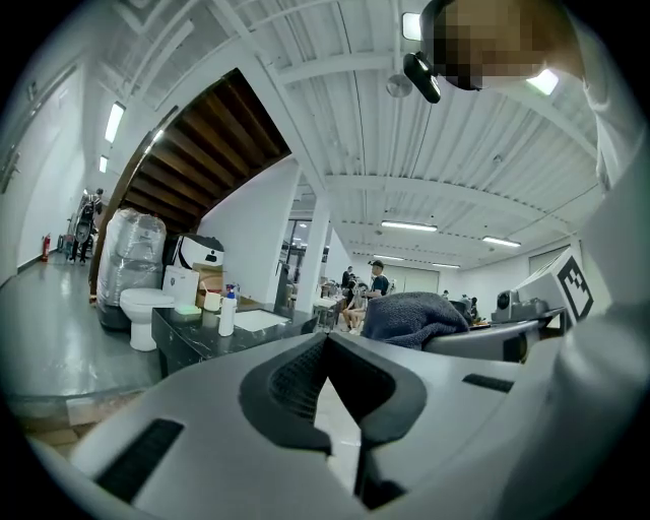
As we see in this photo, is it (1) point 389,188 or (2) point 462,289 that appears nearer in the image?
(1) point 389,188

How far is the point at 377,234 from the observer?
12.075 feet

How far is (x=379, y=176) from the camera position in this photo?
2.159 m

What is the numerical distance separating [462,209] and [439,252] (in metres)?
1.906

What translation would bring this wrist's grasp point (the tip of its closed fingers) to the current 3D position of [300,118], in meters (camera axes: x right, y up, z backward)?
(-0.269, 1.547, -1.170)

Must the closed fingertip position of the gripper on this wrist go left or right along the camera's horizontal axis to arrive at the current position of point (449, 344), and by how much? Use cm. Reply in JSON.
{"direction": "right", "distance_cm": 8.2}

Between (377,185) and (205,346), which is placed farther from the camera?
(377,185)

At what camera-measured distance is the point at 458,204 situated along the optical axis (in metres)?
2.200

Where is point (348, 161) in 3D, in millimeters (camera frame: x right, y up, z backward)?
(351, 1421, -2017)

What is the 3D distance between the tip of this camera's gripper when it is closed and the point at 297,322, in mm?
936

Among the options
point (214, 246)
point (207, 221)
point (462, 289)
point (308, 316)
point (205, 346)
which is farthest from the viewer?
point (462, 289)

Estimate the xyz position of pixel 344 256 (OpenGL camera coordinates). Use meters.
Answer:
(0.622, 0.079, -4.749)

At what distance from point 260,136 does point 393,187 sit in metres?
1.949

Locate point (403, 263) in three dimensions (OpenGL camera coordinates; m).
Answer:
(2.416, -0.140, -4.405)

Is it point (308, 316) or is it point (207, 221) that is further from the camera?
point (207, 221)

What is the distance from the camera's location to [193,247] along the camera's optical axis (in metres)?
1.377

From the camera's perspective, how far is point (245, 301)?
165.7cm

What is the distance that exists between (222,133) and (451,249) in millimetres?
5380

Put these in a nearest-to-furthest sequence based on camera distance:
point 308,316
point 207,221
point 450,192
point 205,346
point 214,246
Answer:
point 205,346, point 308,316, point 214,246, point 450,192, point 207,221

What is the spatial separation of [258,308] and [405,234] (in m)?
3.725

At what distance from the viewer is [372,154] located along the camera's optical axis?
1794mm

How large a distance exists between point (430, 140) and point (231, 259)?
9.418 ft

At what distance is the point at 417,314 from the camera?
105 mm

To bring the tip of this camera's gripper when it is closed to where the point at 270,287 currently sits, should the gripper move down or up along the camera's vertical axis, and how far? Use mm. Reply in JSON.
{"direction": "down", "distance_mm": 282}

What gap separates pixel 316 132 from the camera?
158.0 cm

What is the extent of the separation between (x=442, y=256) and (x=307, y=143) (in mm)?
4441

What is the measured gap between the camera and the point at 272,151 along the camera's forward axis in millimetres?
1740
